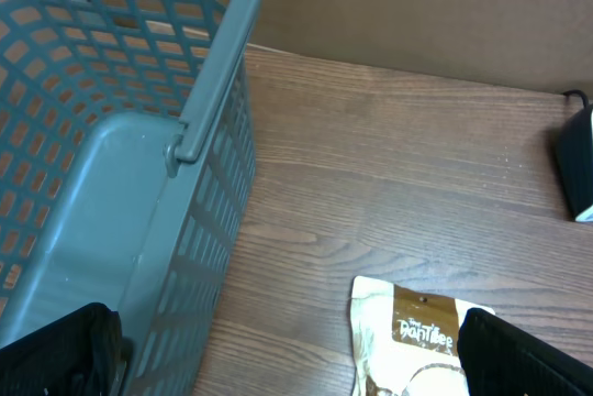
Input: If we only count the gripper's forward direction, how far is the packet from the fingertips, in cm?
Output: Counting only the direction the gripper points, the packet is ahead of the jaw tips by 20.5cm.
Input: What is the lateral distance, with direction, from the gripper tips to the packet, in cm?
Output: The lateral move that lines the hand up with the packet is 12.6cm right.
